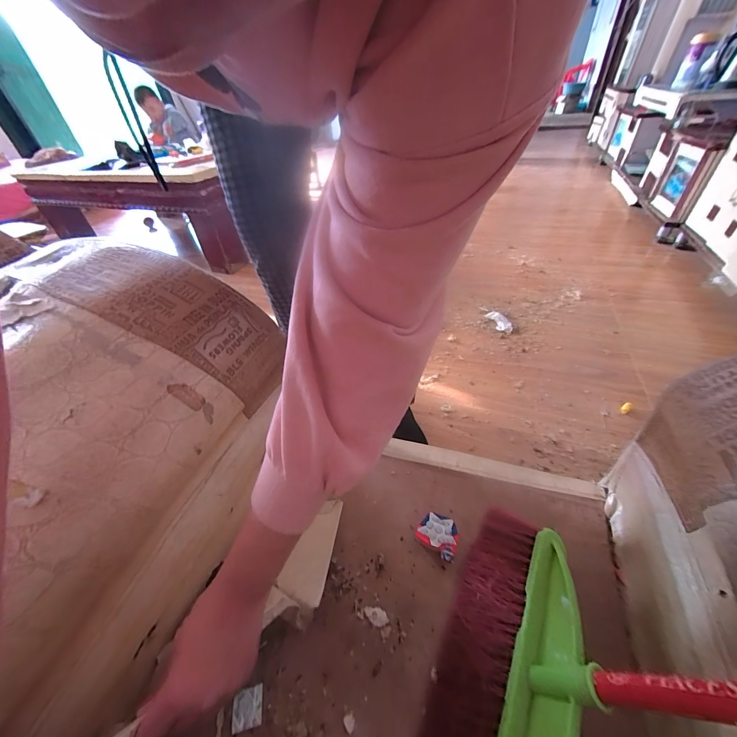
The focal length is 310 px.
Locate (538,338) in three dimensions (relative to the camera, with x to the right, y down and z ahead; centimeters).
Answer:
(58.1, -10.3, 107.3)

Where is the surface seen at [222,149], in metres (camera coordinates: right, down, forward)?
(-0.232, -0.349, 0.501)

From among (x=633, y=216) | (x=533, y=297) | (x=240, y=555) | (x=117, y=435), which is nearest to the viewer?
(x=240, y=555)

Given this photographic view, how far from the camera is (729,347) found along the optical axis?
93.7cm

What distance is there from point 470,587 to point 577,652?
136 millimetres

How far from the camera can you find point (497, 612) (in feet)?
1.209

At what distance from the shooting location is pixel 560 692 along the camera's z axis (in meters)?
0.285

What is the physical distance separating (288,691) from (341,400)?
39.2 cm

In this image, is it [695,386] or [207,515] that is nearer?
[695,386]

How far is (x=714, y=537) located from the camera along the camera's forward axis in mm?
283

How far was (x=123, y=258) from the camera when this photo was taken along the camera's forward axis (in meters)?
0.475

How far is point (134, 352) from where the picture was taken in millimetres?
388

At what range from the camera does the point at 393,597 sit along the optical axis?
441 millimetres

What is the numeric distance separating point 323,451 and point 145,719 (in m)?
0.271

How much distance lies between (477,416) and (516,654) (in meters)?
0.569

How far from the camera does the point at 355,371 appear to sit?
258 mm

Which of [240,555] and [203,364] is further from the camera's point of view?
[203,364]

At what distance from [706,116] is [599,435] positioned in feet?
7.369

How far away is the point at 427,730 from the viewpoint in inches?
13.10

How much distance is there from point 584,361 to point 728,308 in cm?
56.7

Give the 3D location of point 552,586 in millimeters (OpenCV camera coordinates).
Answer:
(210, 249, 359)

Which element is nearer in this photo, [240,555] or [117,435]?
[240,555]

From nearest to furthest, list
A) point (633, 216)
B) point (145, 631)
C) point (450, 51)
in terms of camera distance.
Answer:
point (450, 51)
point (145, 631)
point (633, 216)
